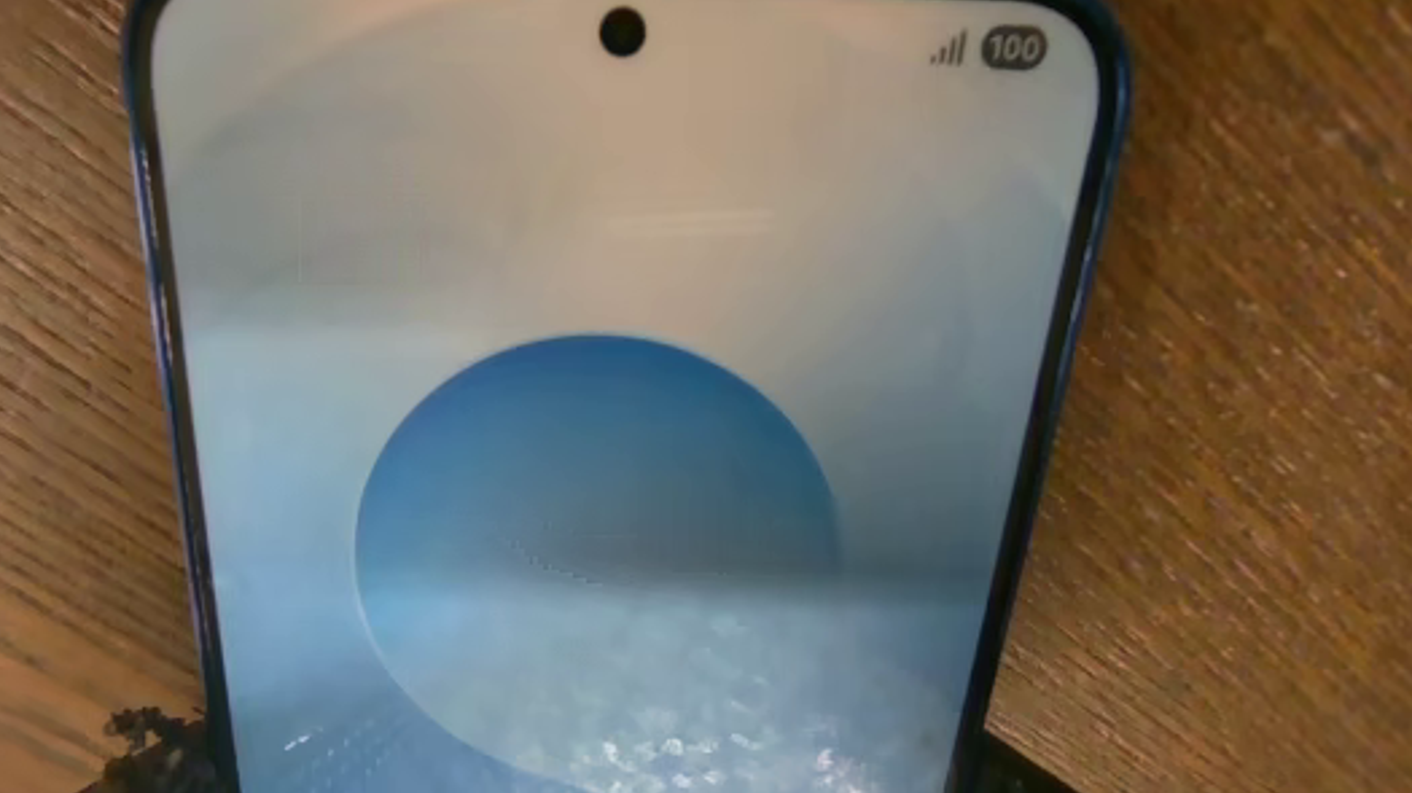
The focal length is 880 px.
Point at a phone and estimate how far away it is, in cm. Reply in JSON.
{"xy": [603, 493], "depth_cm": 8.1}
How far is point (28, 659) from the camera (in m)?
0.093
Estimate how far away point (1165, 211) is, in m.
0.075
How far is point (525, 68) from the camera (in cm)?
7.0
